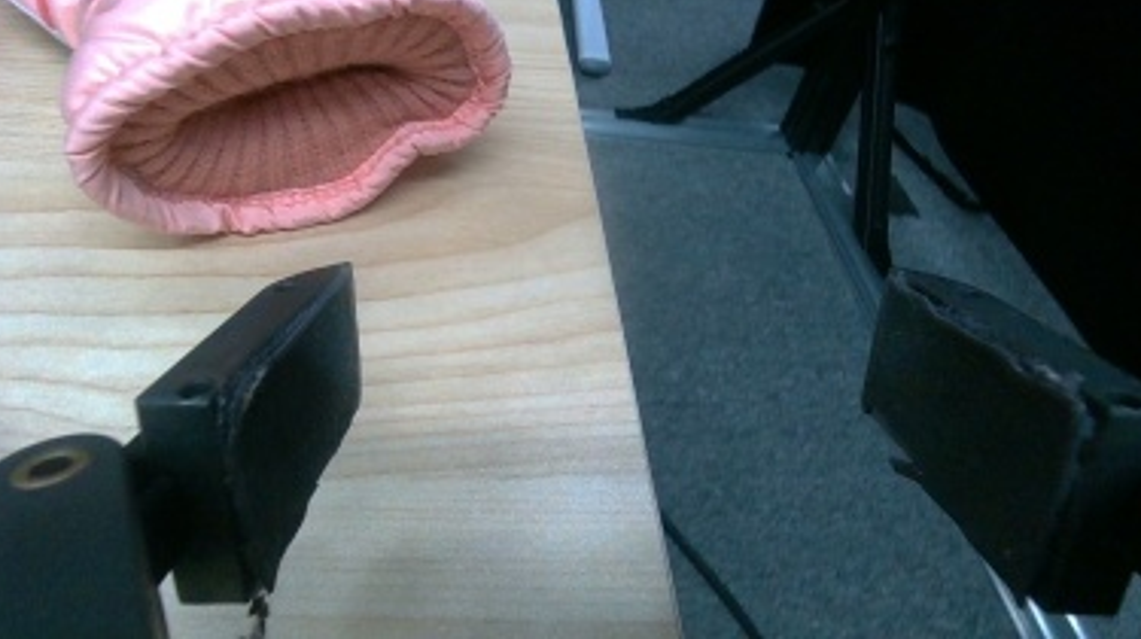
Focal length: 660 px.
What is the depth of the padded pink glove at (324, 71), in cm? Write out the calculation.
Actual size ~ 9.2 cm
Edges: (71, 71), (509, 71)
Size in the image = 509 - 71 = 438 px
Distance = focal length * actual size / size in the image = 660 * 9.2 / 438 = 13.9 cm
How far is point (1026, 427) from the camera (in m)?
0.066
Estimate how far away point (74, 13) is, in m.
0.174
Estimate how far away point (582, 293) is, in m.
0.164
